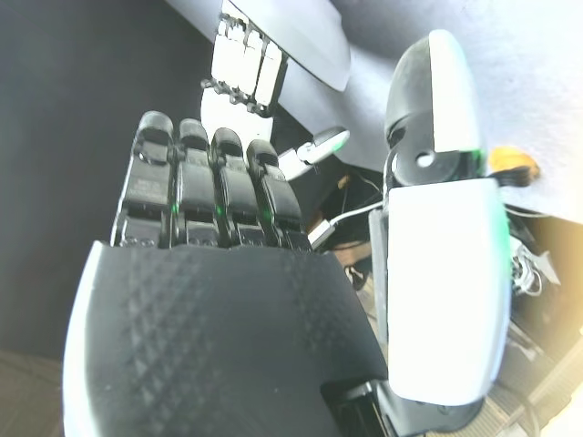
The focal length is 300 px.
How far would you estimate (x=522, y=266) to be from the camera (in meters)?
0.966

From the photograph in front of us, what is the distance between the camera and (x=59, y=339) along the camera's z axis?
2.875ft
